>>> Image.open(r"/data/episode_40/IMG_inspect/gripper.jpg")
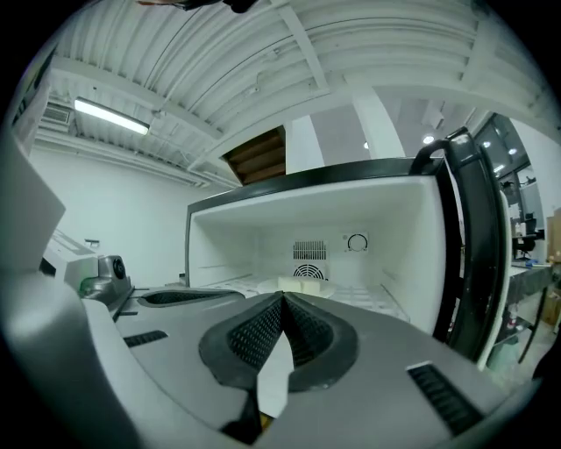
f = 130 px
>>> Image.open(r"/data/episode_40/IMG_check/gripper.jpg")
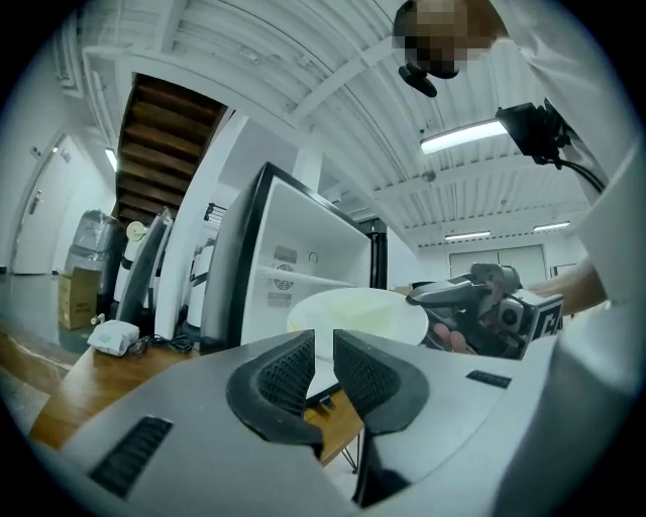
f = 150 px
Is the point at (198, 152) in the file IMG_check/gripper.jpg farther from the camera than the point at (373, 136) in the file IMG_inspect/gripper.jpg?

yep

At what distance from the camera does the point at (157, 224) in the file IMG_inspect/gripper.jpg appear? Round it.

2.7 m

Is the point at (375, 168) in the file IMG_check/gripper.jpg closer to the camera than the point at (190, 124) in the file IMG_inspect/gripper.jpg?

nope

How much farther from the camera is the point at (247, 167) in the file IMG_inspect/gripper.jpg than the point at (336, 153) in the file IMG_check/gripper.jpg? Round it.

0.7 m

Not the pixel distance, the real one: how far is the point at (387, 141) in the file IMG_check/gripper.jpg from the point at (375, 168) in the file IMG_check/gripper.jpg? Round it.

0.7 m

